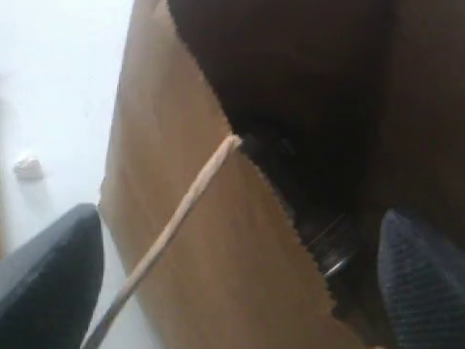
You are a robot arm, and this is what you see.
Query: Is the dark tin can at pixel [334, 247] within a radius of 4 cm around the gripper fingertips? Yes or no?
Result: yes
